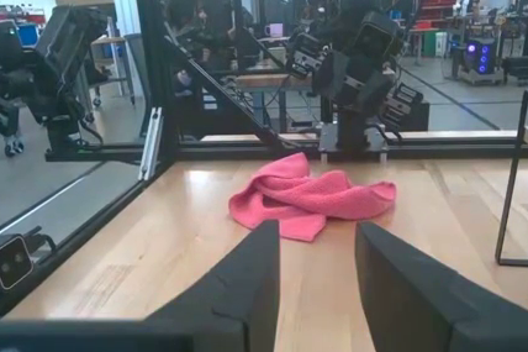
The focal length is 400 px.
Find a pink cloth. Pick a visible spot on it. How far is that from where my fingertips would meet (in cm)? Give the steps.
Where the fingertips would meet: at (311, 249), depth ≈ 10.9 cm
Pink cloth: at (292, 198), depth ≈ 56.2 cm
Ahead = object depth − fingertip depth = 56.2 − 10.9 = 45.3 cm
Right of the fingertips ≈ 1.8 cm
Down from the fingertips ≈ 0.6 cm
Total distance = √(ahead² + right² + down²) = √(45.3² + 1.8² + 0.6²) = 45.3 cm
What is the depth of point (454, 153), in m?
0.75
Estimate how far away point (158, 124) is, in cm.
78.4
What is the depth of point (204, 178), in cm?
72.3
